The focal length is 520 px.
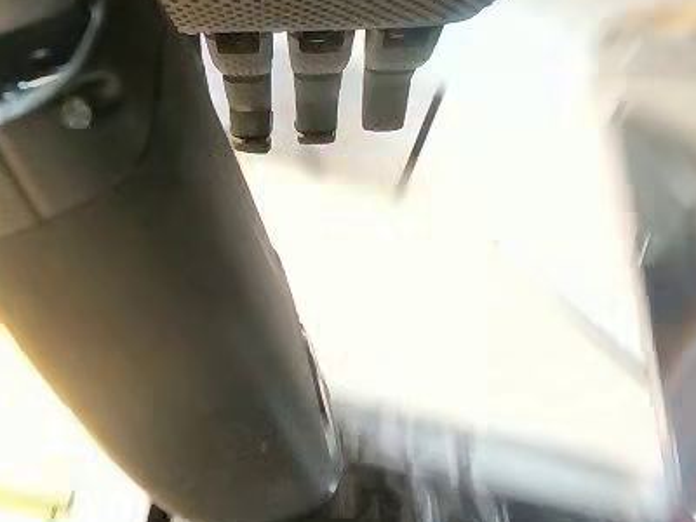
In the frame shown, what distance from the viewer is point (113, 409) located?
7.3 centimetres

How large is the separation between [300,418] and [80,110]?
6.6cm

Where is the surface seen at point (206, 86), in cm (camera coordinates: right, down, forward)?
(-1.8, -2.2, 6.4)

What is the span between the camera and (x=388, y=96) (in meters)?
0.152

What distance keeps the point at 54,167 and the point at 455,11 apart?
0.059m

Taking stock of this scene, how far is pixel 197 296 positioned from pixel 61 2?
0.037 m

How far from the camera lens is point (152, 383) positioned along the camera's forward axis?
7.1 cm

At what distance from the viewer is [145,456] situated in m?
0.081

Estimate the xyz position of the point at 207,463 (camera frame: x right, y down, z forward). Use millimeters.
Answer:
(-23, 33, 86)

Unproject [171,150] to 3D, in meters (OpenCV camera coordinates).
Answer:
(-0.020, -0.012, 0.056)

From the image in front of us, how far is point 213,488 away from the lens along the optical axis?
0.296 ft

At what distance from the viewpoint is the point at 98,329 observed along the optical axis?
0.063 metres

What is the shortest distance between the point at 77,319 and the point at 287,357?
36 mm

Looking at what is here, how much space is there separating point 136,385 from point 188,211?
0.027m

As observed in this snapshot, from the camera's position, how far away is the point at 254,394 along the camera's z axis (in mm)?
82

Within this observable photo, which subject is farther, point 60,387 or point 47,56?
point 60,387

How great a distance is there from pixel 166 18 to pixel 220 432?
61 mm

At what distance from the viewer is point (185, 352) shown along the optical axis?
0.069 metres

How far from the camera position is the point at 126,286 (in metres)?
0.060
